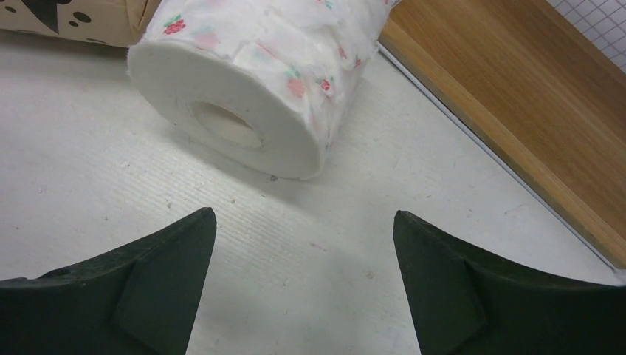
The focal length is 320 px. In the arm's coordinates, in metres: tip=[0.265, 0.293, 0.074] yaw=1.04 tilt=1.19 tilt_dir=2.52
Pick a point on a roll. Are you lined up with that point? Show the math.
Roll: at (246, 66)
Spot straight below the gripper: (283, 234)
Gap right in the image ≈ -0.031 m
Gap up in the image ≈ 0.050 m
Image right, in the arm's axes = (cos(yaw), sin(yaw)) = (cos(1.04), sin(1.04)) = (0.506, 0.862)
Image up, in the arm's axes = (-sin(yaw), cos(yaw)) = (-0.862, 0.506)
Move = gap right × image right + gap up × image up = -0.031 × (0.506, 0.862) + 0.050 × (-0.862, 0.506) = (-0.059, -0.001) m
Goal = tip + move = (0.265, 0.293) + (-0.059, -0.001) = (0.206, 0.292) m
Distance to move = √((-0.059)² + (-0.001)²) = 0.059 m
Lined up (within 0.02 m)? 0.059 ≥ 0.02, so no
